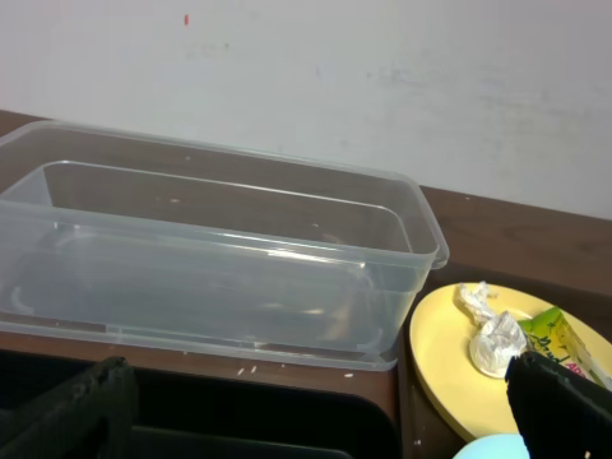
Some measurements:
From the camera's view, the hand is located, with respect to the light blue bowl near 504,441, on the left.
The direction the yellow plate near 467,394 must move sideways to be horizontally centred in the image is left.
